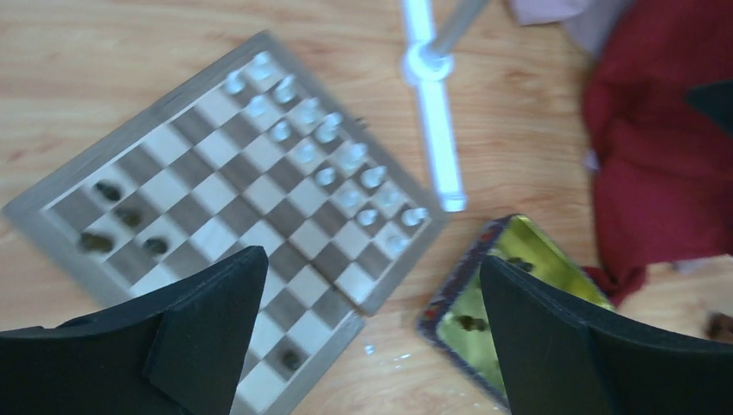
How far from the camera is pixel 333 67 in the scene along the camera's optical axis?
0.440m

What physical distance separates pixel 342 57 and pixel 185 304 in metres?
0.415

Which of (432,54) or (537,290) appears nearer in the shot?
(537,290)

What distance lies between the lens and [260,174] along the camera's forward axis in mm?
363

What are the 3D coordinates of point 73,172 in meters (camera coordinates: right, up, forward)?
(-0.255, 0.033, 0.314)

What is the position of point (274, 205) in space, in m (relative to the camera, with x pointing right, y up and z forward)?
(-0.095, 0.006, 0.361)

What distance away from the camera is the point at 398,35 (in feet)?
1.568

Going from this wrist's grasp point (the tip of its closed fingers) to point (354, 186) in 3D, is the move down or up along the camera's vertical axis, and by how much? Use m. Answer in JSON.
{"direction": "up", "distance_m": 0.045}

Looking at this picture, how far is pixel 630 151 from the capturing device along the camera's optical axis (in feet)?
1.572

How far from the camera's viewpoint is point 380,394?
38.2cm

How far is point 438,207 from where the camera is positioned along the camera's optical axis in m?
0.418

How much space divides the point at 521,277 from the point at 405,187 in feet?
0.993

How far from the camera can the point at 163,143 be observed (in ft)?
1.117

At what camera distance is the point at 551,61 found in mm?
556

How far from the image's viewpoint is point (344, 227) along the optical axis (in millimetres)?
378

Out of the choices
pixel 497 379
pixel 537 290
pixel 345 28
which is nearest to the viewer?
pixel 537 290

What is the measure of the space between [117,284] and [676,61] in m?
0.666

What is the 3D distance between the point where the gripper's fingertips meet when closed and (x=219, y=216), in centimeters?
24.0

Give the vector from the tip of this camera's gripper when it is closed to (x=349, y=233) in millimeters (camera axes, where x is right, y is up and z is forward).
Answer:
(-23, -3, 229)

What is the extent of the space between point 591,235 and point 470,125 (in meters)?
0.229

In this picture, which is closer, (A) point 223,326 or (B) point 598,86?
(A) point 223,326

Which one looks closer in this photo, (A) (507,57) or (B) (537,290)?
(B) (537,290)

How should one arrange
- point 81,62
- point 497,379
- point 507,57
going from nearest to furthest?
1. point 81,62
2. point 497,379
3. point 507,57

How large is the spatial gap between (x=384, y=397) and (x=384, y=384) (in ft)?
0.041

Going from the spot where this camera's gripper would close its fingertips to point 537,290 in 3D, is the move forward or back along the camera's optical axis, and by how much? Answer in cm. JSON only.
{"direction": "back", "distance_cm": 4.8}

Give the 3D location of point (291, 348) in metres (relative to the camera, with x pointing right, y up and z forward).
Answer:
(-0.074, -0.126, 0.340)

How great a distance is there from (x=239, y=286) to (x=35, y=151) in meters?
0.341
